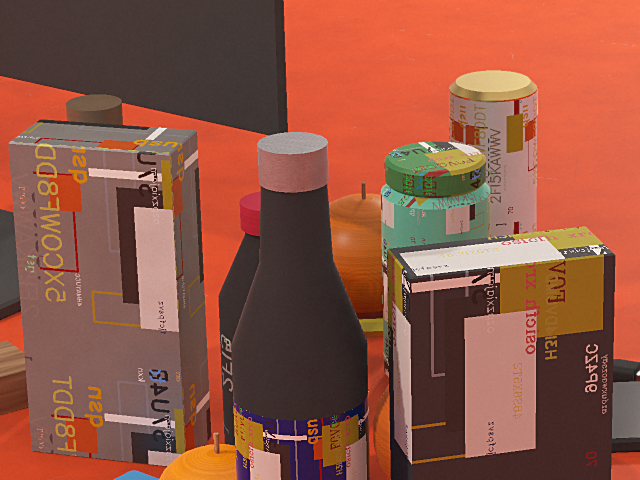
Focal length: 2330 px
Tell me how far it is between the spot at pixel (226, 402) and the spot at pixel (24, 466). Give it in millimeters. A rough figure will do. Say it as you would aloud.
one hundred thirty-nine millimetres
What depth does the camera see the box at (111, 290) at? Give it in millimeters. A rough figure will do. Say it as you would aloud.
one thousand one hundred ninety-eight millimetres
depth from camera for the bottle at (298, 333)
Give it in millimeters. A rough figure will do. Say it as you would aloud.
nine hundred ninety-seven millimetres
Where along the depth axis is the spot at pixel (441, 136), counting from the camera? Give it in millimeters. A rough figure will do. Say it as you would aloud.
one thousand seven hundred thirty-four millimetres
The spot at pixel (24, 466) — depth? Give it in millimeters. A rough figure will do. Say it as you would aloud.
one thousand two hundred thirty-one millimetres
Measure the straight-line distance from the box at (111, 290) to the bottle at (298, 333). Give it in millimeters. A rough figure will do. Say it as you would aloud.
two hundred twenty-four millimetres
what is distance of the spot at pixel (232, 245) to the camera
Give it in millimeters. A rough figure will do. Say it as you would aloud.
one thousand five hundred thirty-one millimetres
